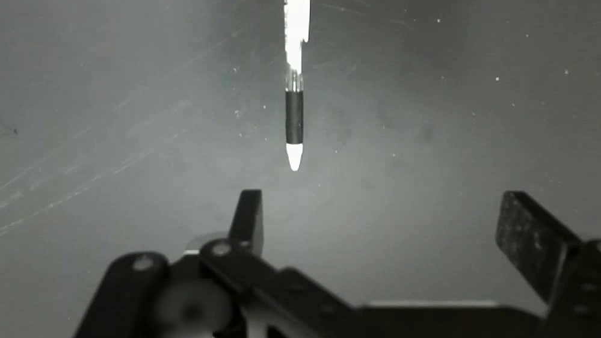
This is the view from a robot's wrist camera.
Distance of point (295, 186) from the lens, in centimetres? Tell me briefly. -> The camera sees point (295, 186) at a depth of 30.9 cm.
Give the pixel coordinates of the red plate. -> I don't see any red plate in this image.
From the camera's point of view, is the pen more than 40 cm away? -> no
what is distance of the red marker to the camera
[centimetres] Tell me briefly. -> This photo doesn't show any red marker.
distance point (44, 181) and point (499, 317)
[centimetres] Tell me briefly. -> The straight-line distance between point (44, 181) and point (499, 317) is 29.7 cm.
